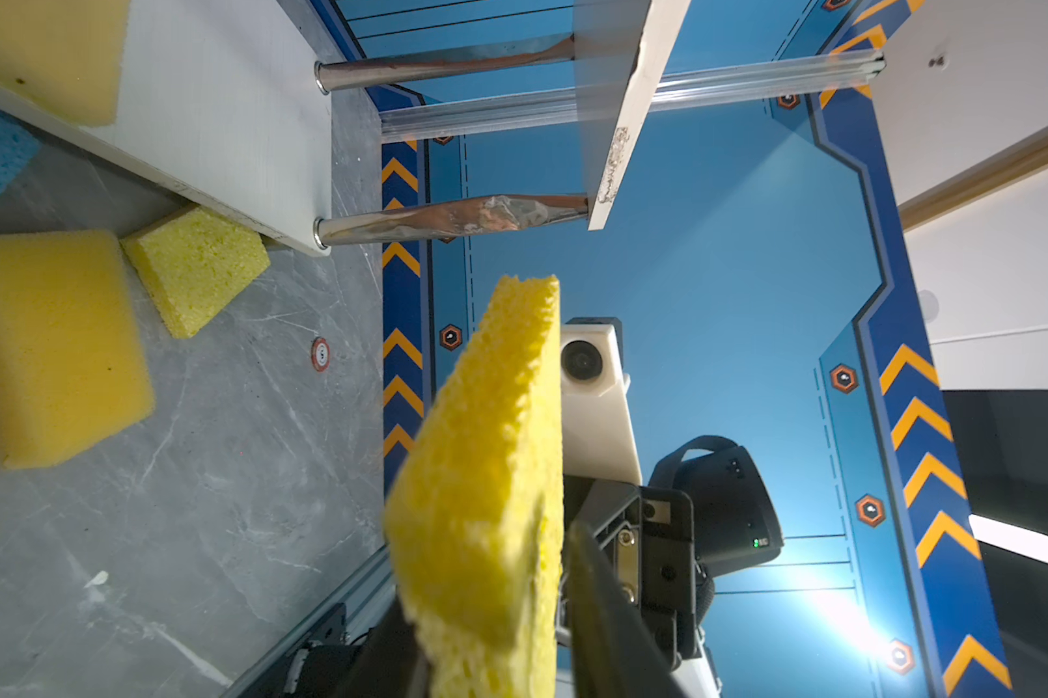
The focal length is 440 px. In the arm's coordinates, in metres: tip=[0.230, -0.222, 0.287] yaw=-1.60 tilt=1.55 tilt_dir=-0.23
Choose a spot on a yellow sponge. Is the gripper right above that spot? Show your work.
Yellow sponge: at (23, 6)
Spot straight below the gripper: left of the image
Gap right in the image ≈ -0.095 m (measured parallel to the ground, though from here the point appears right of the landing spot)
Gap up in the image ≈ 0.166 m
Image right, in the arm's axes = (cos(yaw), sin(yaw)) = (cos(-1.60), sin(-1.60)) = (-0.029, -1.000)
Image up, in the arm's axes = (-sin(yaw), cos(yaw)) = (1.000, -0.029)
Move = gap right × image right + gap up × image up = -0.095 × (-0.029, -1.000) + 0.166 × (1.000, -0.029) = (0.169, 0.090) m
Goal = tip + move = (0.230, -0.222) + (0.169, 0.090) = (0.399, -0.132) m
Distance to move = √(0.169² + 0.090²) = 0.191 m
Lined up (within 0.02 m)? 0.191 ≥ 0.02, so no
